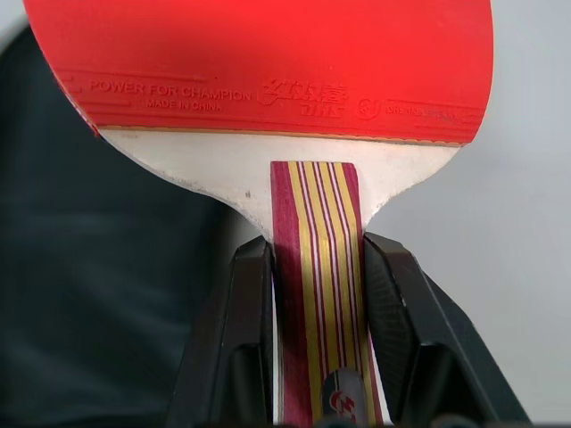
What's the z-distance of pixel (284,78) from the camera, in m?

About 0.099 meters from the camera.

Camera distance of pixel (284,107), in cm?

10.0 centimeters from the camera.

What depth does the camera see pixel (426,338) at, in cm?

Around 6.1 centimeters.

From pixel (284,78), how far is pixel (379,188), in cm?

Around 4.3 centimeters.

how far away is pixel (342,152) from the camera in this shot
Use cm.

10.5 centimeters, roughly.

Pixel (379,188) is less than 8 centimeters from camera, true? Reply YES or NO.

NO

